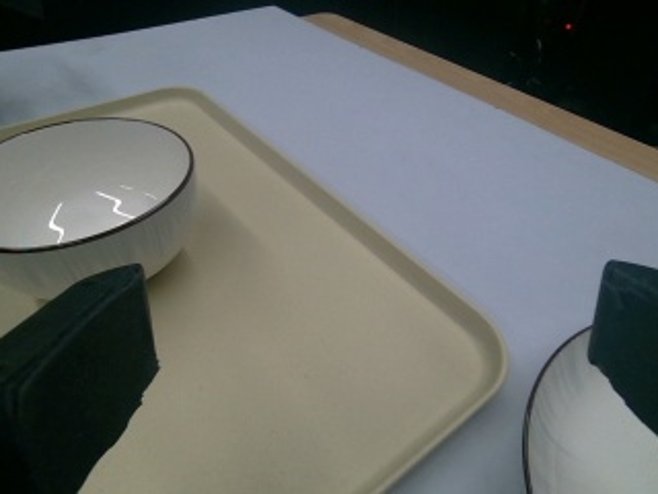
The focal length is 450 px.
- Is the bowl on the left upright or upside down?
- Upright
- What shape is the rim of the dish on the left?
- The rim is round.
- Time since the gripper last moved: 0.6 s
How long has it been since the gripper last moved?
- 0.6 s
- Could you tell me how far apart the bowl at (68, 194) and the spot at pixel (478, 390) really are? Use a full sentence.
- The distance of the bowl at (68, 194) from the spot at pixel (478, 390) is about 242 millimetres.
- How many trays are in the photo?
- One tray
